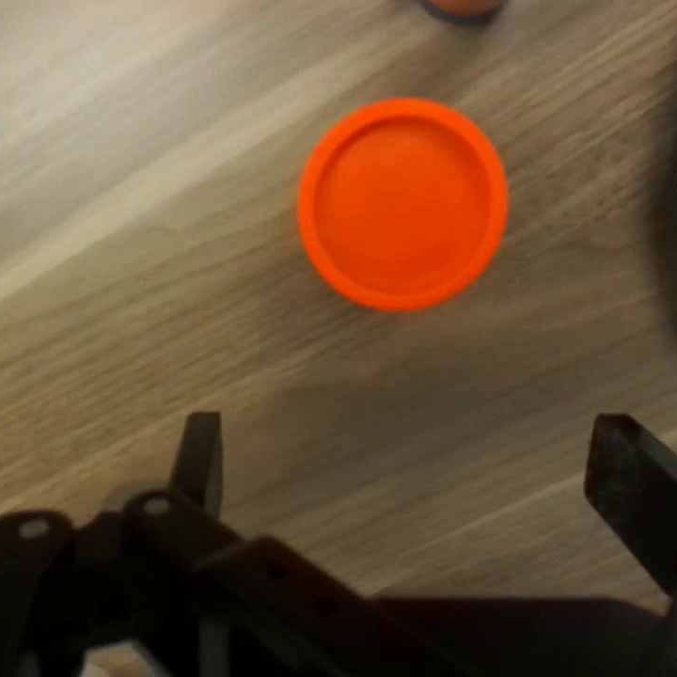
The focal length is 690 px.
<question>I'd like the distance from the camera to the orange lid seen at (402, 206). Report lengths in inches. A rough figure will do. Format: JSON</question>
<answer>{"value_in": 7}</answer>
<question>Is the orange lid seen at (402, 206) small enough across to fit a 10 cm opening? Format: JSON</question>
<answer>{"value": true}</answer>
